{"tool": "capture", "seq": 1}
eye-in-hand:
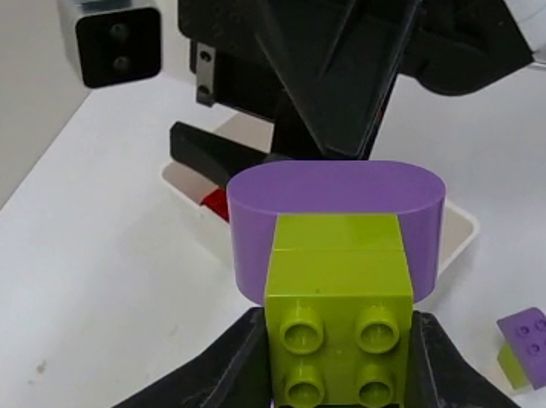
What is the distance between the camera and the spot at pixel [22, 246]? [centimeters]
65.4
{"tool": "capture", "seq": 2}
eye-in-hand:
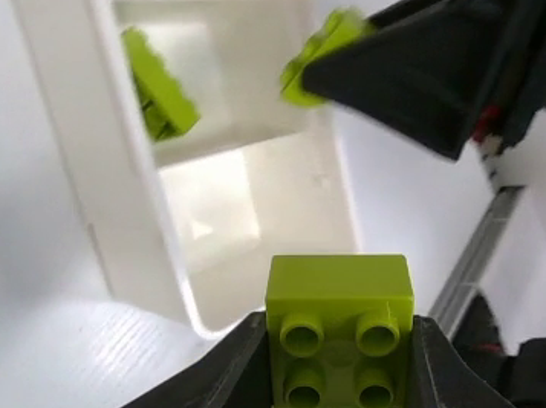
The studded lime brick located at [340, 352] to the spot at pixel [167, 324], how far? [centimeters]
29.1
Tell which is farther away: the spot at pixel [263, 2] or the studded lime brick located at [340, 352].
spot at pixel [263, 2]
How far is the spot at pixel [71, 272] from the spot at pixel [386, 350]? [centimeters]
27.8
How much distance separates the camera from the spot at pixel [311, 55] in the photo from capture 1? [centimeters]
22.0
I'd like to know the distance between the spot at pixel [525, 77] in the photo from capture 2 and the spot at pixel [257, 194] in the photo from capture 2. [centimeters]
24.1
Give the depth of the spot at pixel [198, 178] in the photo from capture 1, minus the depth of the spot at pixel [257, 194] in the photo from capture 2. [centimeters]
15.5
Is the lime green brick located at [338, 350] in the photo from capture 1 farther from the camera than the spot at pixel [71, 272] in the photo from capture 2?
no
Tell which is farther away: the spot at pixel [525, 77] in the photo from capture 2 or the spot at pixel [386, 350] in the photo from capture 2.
spot at pixel [525, 77] in the photo from capture 2
